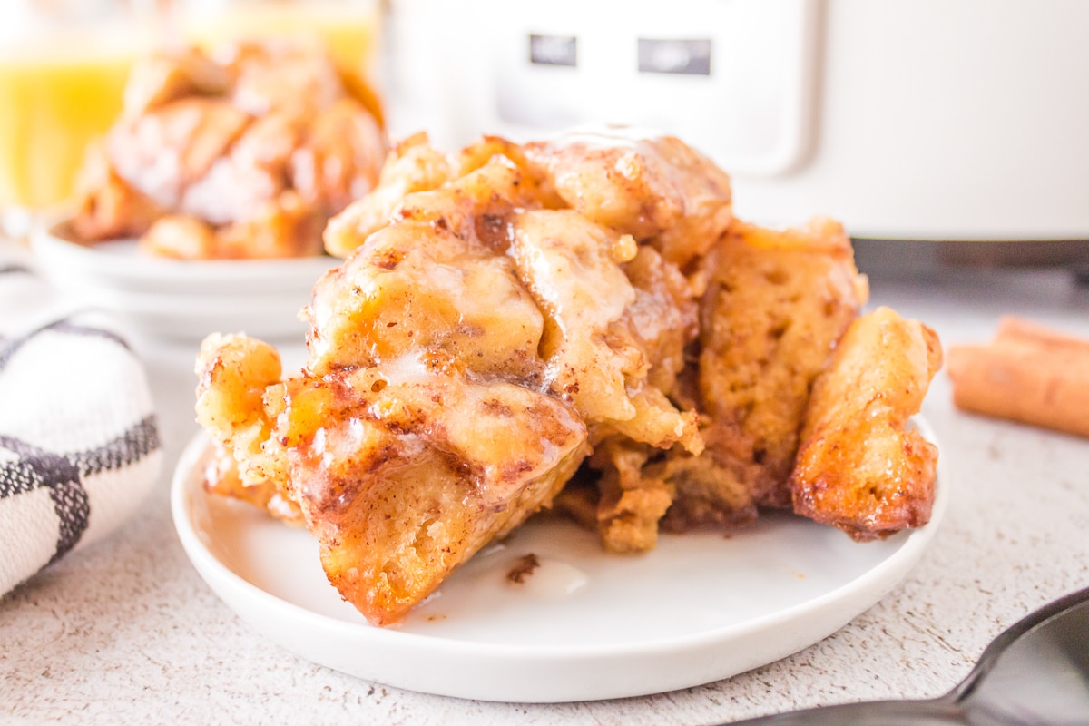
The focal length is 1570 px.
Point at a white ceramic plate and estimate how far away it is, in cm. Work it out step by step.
Position in the image: (559, 602)
Edge pixels: (216, 591), (875, 602)
Span in pixels = √((875 − 216)² + (602 − 591)²) = 659 px
Real span ≈ 13.0 cm
Distance from the camera = focal length × real span / span in pixels = 1570 × 13.0 / 659 = 31.0 cm
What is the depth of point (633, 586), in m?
0.320
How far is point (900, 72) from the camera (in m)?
0.453
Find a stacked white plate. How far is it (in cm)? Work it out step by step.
Position in the image: (183, 289)
Edge pixels: (39, 265), (305, 304)
Span in pixels = √((305 − 39)² + (304 − 265)²) = 269 px
Real span ≈ 8.6 cm
Distance from the camera = focal length × real span / span in pixels = 1570 × 8.6 / 269 = 50.2 cm
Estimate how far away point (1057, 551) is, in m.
0.354
